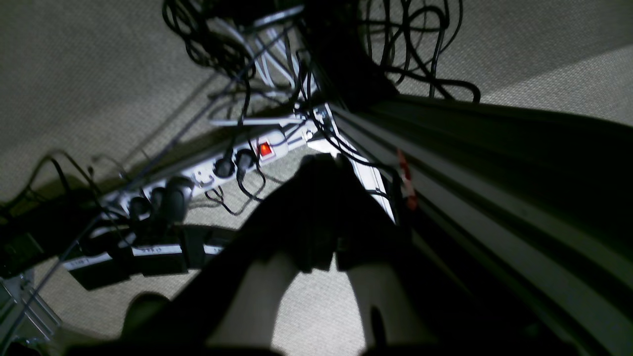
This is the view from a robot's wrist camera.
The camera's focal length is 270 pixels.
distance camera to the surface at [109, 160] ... 534 mm
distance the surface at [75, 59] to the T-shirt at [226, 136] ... no T-shirt in view
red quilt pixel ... no red quilt visible
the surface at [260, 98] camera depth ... 519 mm
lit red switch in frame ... true
